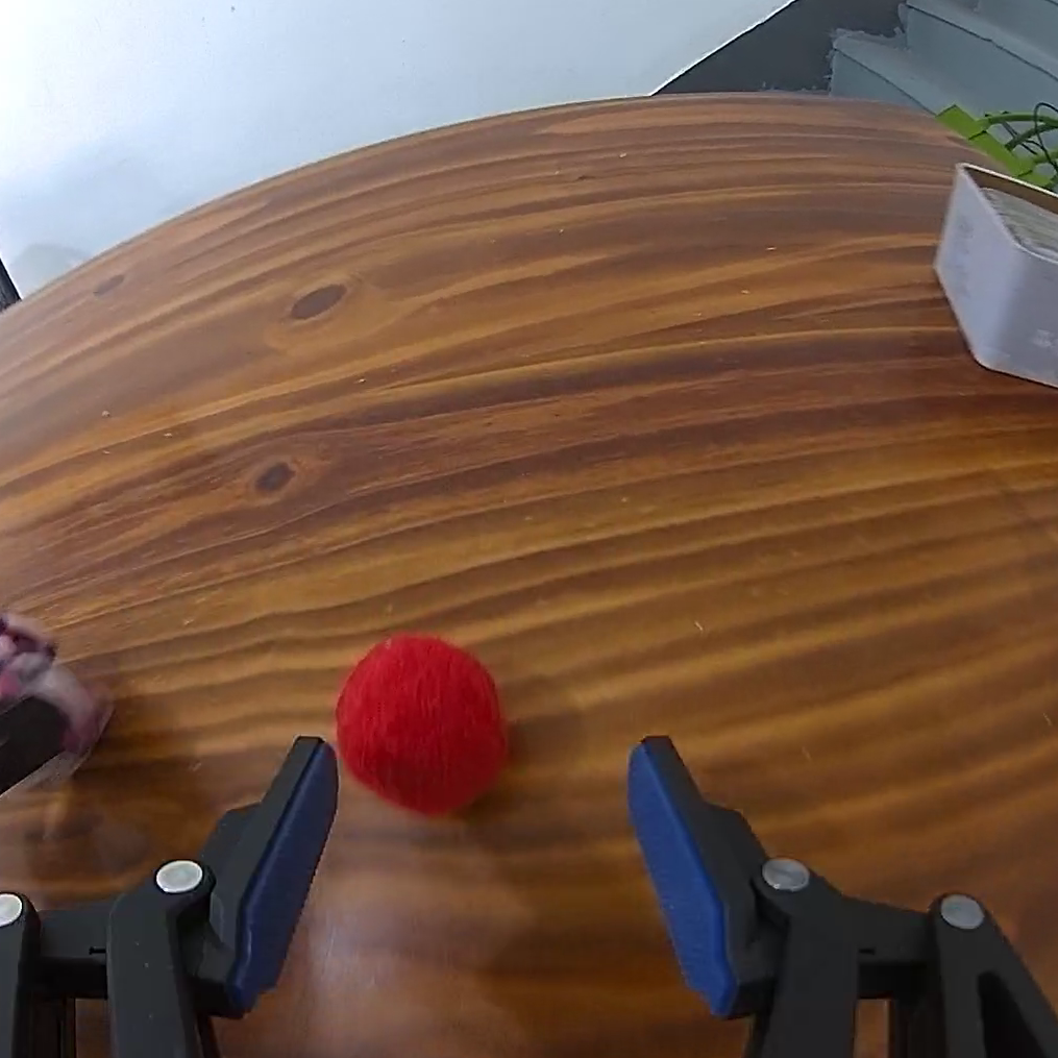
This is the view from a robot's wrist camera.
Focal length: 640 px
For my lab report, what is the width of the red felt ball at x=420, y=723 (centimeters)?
Best guess: 4.0 cm.
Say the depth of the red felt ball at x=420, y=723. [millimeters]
About 132 mm.
